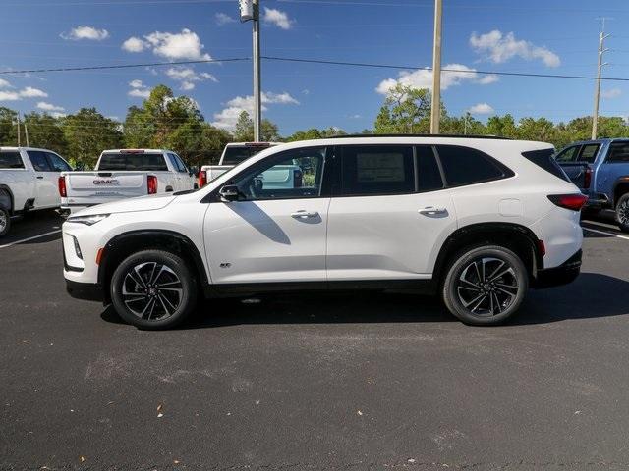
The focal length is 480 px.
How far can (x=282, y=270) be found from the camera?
4.53 m

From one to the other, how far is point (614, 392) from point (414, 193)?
2224mm

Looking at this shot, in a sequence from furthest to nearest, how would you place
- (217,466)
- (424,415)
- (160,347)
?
(160,347) → (424,415) → (217,466)

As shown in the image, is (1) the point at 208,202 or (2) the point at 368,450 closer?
(2) the point at 368,450

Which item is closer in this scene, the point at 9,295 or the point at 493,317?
the point at 493,317

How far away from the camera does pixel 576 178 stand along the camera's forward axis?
38.3 feet

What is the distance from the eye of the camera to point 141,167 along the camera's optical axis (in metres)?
11.6

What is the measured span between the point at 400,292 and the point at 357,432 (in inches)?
77.9

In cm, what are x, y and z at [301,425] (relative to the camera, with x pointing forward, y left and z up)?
(300, 8, -118)

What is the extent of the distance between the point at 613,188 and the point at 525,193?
25.8 ft

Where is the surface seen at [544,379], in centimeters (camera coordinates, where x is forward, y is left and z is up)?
(360, -172, -107)

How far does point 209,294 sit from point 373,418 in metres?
2.13

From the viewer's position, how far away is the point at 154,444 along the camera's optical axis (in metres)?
2.80

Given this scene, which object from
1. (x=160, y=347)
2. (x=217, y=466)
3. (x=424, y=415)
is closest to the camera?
(x=217, y=466)

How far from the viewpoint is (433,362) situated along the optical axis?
3896mm

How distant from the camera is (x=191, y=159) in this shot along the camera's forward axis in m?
66.6

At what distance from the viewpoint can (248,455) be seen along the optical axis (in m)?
2.71

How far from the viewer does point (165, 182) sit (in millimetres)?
10227

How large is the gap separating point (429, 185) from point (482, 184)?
0.50 meters

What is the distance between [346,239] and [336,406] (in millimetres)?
1685

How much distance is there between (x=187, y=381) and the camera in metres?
3.60

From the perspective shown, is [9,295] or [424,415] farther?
[9,295]

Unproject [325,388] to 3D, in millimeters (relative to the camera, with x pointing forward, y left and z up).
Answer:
(3482, -81, -1101)
